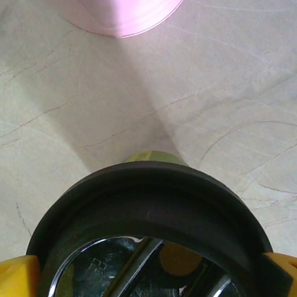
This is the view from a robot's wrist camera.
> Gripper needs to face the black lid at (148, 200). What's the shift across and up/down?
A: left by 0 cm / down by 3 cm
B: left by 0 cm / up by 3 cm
B
